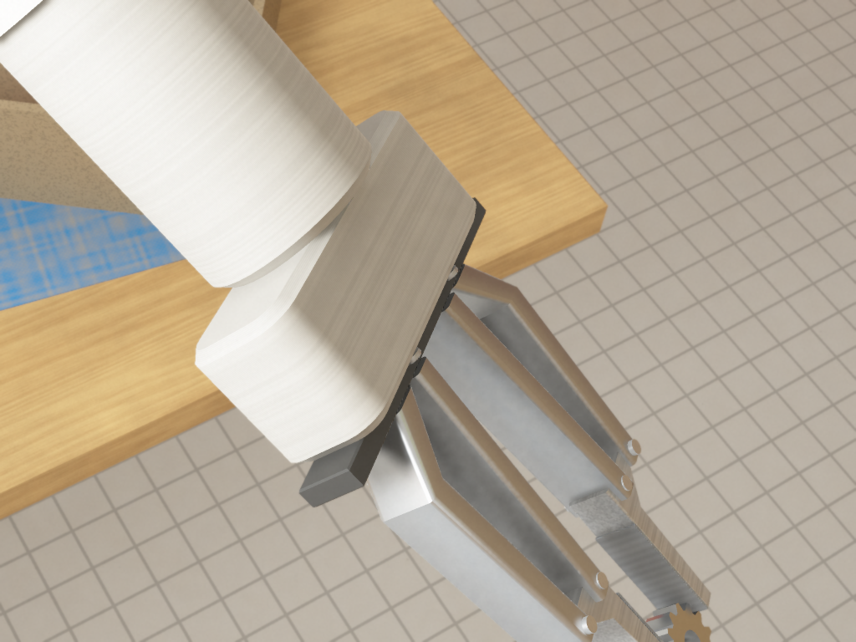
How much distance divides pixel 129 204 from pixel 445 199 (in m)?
0.458

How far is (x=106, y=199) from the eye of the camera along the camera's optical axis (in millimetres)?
806

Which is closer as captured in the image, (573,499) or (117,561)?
(573,499)

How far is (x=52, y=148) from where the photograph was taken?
0.773 m

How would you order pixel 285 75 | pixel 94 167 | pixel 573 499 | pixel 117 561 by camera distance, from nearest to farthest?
pixel 285 75
pixel 573 499
pixel 94 167
pixel 117 561

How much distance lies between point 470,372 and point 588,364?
148.9 cm

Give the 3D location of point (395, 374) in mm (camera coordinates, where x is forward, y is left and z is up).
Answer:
(339, 7, -12)

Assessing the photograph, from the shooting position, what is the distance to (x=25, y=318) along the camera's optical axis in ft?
2.527

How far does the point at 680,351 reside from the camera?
1891 millimetres

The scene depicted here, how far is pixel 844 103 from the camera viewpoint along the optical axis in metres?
2.171

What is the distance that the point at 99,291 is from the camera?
78.4 cm

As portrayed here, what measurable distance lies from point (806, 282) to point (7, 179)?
1388 millimetres

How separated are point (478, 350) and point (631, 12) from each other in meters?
1.933

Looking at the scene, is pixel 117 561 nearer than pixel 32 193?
No

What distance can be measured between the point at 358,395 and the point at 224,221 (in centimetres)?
5.0

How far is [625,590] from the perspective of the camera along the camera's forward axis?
5.559 ft

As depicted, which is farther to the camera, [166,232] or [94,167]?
[94,167]

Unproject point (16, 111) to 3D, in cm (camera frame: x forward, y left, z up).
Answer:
(75.2, 21.1, 10.7)

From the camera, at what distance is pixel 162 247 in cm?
80.3

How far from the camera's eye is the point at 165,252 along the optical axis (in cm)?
80.2

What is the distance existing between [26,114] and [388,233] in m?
0.449

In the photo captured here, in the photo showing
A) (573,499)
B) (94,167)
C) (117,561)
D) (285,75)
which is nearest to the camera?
(285,75)

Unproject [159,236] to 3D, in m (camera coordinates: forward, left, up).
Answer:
(0.807, 0.148, 0.046)
